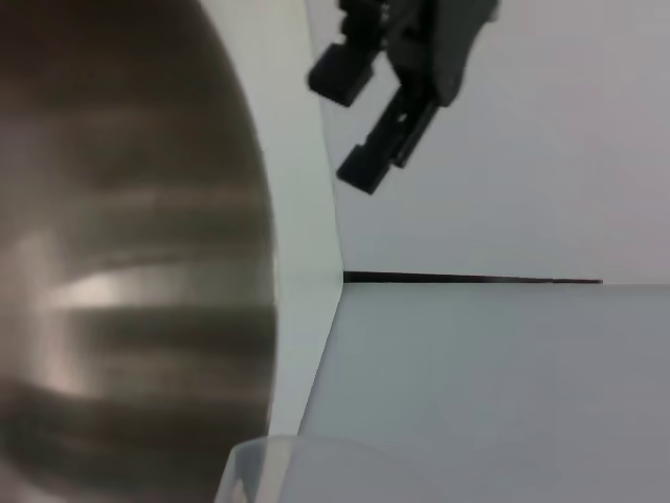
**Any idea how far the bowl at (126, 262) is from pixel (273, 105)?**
0.324 m.

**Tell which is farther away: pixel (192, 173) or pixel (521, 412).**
Pixel (521, 412).

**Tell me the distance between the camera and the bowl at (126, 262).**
0.268 m.

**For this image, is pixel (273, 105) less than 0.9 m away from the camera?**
Yes.

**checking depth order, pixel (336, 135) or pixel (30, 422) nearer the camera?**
Pixel (30, 422).

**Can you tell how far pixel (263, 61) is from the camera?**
0.538 m.

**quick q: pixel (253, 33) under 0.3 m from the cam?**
No.

